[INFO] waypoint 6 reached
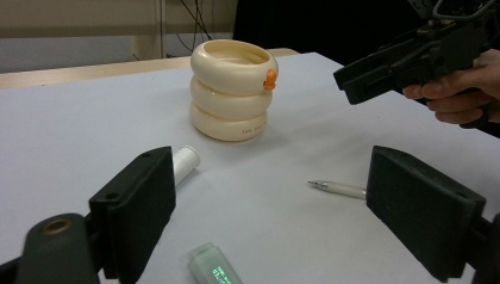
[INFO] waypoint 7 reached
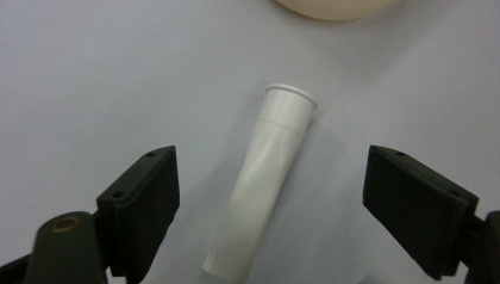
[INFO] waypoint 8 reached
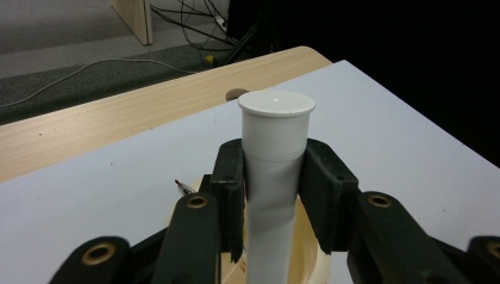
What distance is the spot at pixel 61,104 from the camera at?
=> roughly 1185 mm
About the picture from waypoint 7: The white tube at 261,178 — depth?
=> roughly 115 mm
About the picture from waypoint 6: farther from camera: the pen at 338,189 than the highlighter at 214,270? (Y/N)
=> Y
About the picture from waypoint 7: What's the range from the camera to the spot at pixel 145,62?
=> roughly 149 mm
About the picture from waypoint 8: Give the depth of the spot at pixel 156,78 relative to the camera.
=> roughly 1419 mm
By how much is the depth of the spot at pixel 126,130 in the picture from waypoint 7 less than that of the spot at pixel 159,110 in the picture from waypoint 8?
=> 220 mm
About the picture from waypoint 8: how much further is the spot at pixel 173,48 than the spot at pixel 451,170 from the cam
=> roughly 1263 mm
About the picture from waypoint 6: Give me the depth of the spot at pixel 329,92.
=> roughly 500 mm
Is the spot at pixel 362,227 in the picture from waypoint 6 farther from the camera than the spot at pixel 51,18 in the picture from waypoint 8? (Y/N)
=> N
